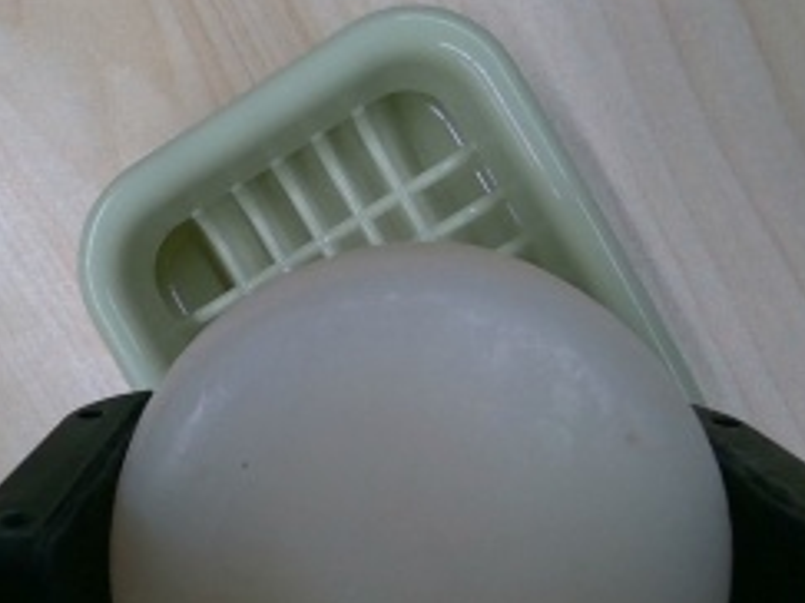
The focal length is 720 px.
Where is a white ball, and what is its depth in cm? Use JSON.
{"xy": [419, 545], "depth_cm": 7.1}
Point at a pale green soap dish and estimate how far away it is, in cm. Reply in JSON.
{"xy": [389, 144], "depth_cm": 13.6}
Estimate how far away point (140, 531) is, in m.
0.075
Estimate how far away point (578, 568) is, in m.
0.070
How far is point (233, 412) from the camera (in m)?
0.072
